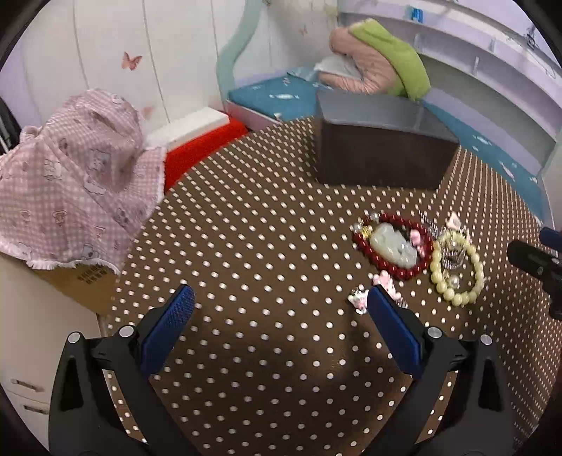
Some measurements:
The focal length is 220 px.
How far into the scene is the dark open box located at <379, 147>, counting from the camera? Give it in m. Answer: 0.165 m
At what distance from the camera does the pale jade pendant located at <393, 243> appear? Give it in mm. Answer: 152 mm
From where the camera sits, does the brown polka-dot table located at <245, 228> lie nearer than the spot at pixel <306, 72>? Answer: Yep
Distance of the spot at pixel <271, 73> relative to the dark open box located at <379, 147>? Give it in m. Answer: 1.534 m
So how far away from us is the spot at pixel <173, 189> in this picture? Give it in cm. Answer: 21.5 cm
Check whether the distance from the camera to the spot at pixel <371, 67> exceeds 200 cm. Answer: Nope
